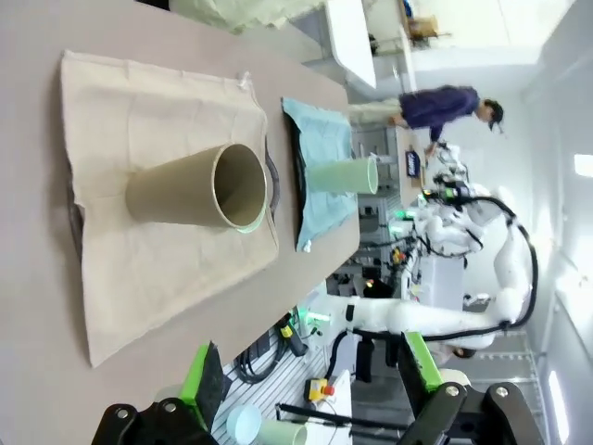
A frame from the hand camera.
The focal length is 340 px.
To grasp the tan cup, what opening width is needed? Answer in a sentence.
I'd say 7.2 cm.
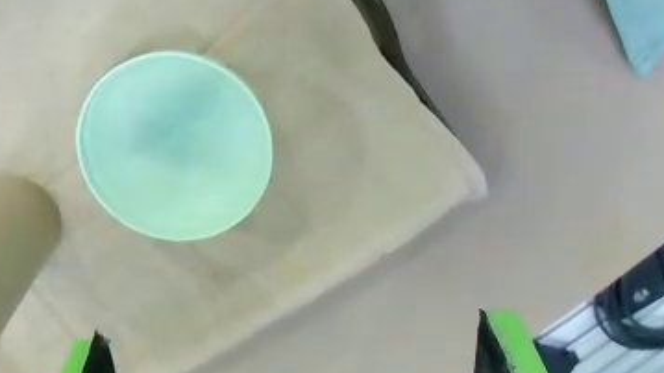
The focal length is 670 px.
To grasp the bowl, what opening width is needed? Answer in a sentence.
I'd say 11.5 cm.
